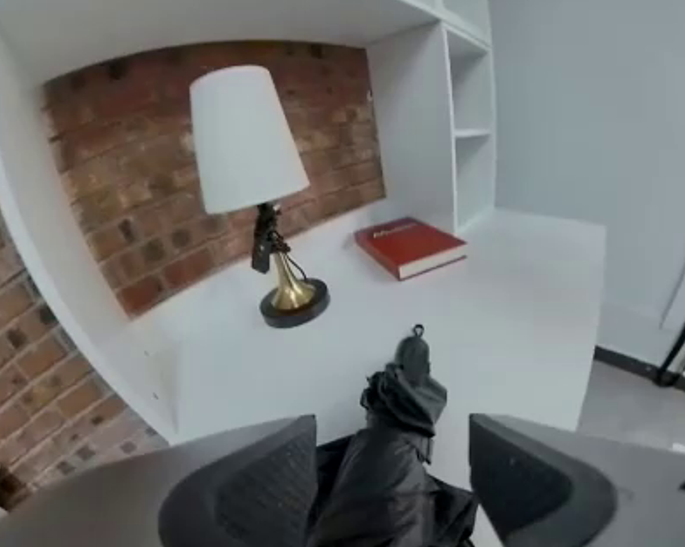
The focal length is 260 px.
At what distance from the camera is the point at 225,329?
19.15 inches

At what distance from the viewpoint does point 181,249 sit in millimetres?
537

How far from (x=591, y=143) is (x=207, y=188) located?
47.02 inches

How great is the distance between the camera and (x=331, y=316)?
456 millimetres

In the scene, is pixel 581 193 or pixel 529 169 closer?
pixel 581 193

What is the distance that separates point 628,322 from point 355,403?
4.199 feet

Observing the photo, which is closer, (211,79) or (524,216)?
(211,79)

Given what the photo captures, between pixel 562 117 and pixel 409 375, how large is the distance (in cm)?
114.5

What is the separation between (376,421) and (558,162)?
1.16 m

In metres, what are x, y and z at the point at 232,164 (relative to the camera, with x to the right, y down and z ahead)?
(-0.141, -0.137, 0.317)

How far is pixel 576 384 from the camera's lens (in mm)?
226

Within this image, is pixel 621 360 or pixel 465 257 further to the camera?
pixel 621 360

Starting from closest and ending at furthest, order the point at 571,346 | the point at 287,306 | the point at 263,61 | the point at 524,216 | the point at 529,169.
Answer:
the point at 571,346 < the point at 287,306 < the point at 263,61 < the point at 524,216 < the point at 529,169

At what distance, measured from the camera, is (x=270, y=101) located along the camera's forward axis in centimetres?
32.8

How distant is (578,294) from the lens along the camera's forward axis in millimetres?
352

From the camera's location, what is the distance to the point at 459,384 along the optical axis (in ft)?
0.92

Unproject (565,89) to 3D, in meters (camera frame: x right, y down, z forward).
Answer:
(0.796, -0.720, 0.650)

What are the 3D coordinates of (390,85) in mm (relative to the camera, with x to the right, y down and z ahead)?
(105, -483, 587)

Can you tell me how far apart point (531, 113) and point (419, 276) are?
0.92m

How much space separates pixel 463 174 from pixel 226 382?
2.917 ft

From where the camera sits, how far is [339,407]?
29.7cm

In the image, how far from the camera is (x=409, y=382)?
0.21 metres

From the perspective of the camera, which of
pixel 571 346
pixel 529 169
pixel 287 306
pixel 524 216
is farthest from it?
pixel 529 169
